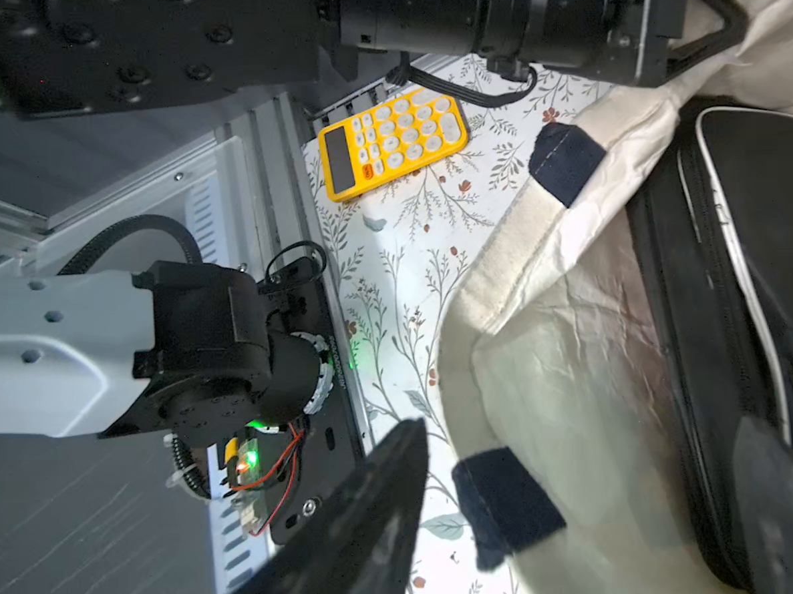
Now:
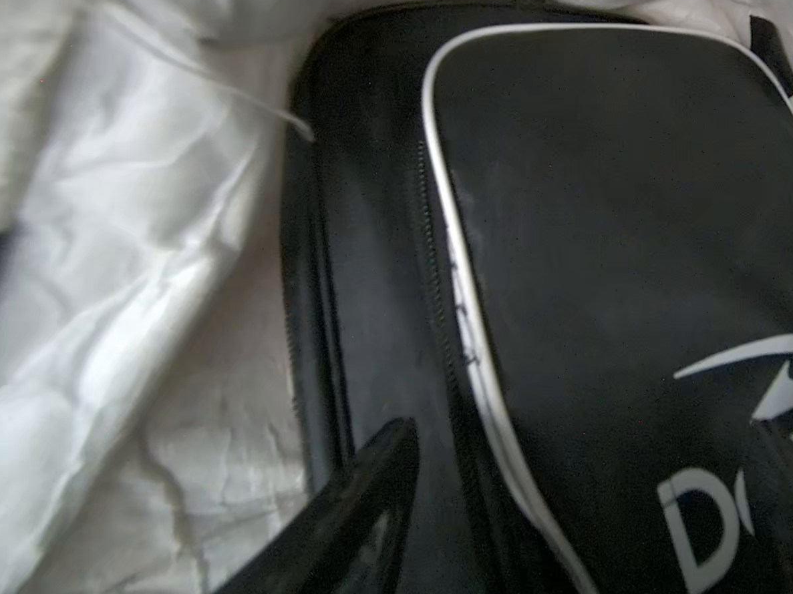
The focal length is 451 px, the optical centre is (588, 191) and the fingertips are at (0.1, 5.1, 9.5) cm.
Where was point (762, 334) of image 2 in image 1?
out of view
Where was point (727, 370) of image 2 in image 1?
out of view
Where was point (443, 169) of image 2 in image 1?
[708, 155]
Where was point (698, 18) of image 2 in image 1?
out of view
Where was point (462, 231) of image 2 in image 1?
[718, 179]
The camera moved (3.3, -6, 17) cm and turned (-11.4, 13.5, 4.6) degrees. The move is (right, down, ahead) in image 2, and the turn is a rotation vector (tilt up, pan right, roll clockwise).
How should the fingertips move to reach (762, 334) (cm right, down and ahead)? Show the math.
In image 1: out of view, so can't triangulate
Depth by eye ≈ 12.8 cm
Right of the camera ≈ 5.0 cm
Down from the camera ≈ 3.8 cm
From the fingertips = (right, down, depth) − fingertips = (5.0, 3.8, 12.8) − (0.1, 5.1, 9.5) = (4.9, -1.3, 3.3) cm
Would the fingertips close on that exact spot? no
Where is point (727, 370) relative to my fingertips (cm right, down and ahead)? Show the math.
In image 1: out of view, so can't triangulate
Depth by eye ≈ 11.9 cm
Right of the camera ≈ 3.7 cm
Down from the camera ≈ 4.4 cm
From the fingertips = (right, down, depth) − fingertips = (3.7, 4.4, 11.9) − (0.1, 5.1, 9.5) = (3.6, -0.7, 2.4) cm
Would the fingertips close on that exact spot? no
